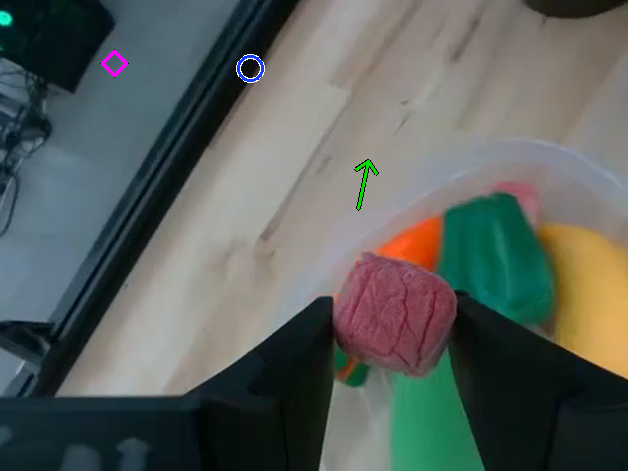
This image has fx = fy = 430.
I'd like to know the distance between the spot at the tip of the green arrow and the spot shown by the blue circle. 13.6cm
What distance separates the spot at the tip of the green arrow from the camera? 25.6cm
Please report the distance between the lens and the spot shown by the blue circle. 32.9cm
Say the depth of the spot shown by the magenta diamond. 225.9cm
